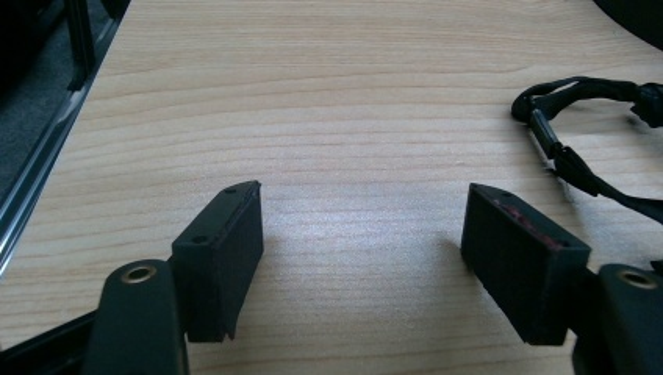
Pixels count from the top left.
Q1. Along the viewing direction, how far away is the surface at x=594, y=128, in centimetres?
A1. Around 13.2 cm.

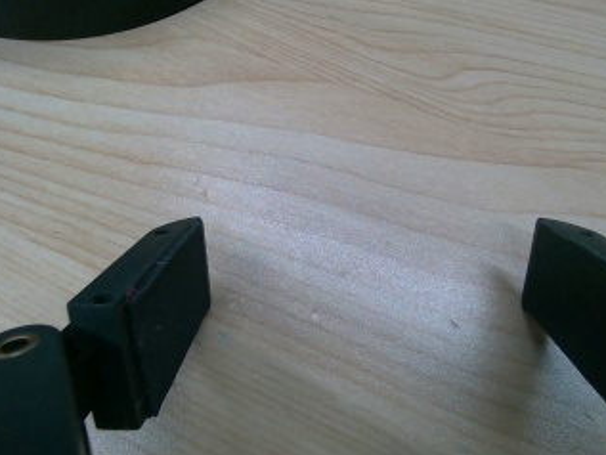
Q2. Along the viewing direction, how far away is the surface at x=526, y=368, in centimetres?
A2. Around 9.1 cm.

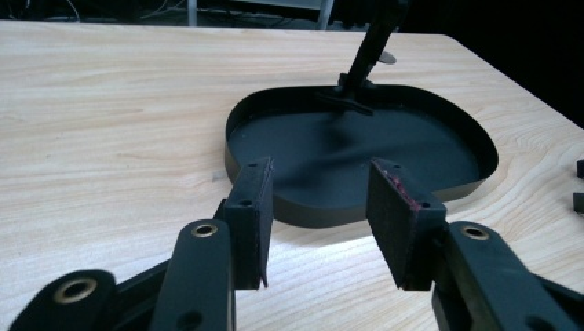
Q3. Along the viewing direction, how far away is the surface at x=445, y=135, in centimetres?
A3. Around 36.8 cm.

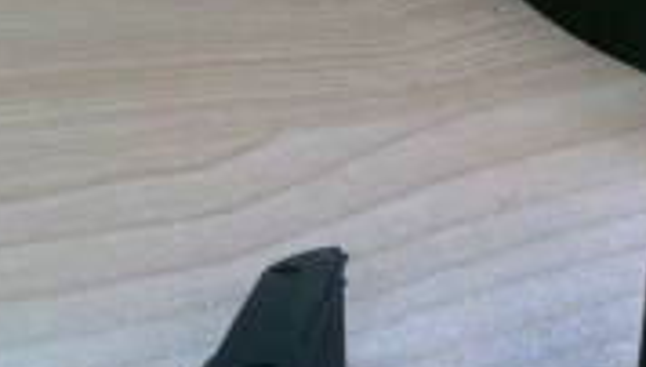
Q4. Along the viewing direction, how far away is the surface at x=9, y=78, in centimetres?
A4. Around 14.6 cm.

